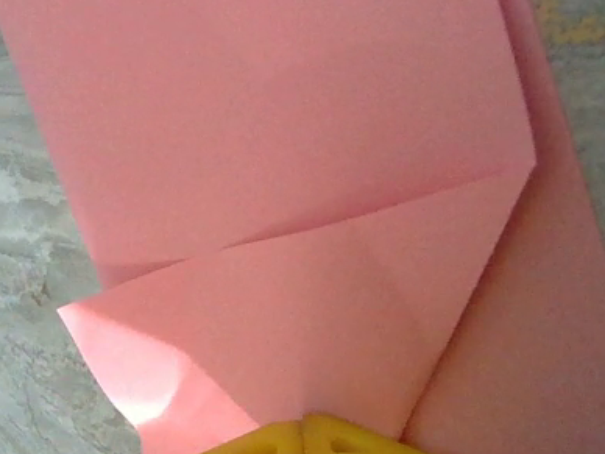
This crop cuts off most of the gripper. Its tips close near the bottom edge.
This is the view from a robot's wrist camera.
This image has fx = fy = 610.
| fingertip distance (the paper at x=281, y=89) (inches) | 2 |
